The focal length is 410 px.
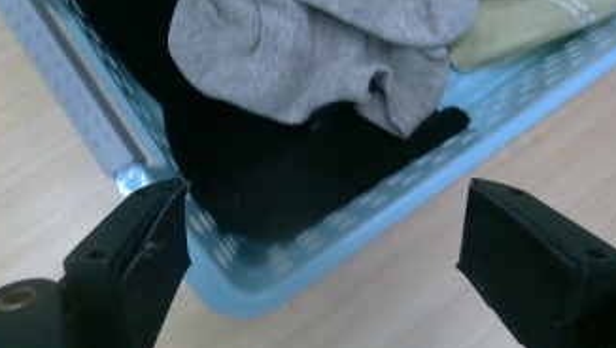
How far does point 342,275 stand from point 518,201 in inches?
5.85

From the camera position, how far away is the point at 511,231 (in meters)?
0.083

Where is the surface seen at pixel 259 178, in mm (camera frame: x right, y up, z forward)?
(-24, -2, 202)

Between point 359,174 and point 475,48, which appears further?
point 475,48

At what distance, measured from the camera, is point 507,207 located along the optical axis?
8.6 centimetres

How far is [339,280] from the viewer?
22.5 centimetres

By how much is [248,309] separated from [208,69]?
0.115m

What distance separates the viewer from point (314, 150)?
212 mm

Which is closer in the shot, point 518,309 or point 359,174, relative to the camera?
point 518,309

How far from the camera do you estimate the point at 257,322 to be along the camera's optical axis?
0.216 m

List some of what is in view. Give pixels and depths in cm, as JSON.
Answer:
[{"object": "black sock", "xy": [282, 163], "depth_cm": 20.8}]

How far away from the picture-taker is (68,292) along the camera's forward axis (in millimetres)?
62

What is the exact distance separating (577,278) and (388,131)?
15.2 cm

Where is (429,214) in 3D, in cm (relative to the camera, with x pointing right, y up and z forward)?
(6.8, -2.3, 23.5)

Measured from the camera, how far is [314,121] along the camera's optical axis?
0.217 m

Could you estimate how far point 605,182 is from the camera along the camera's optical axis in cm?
25.4

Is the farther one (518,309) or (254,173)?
(254,173)
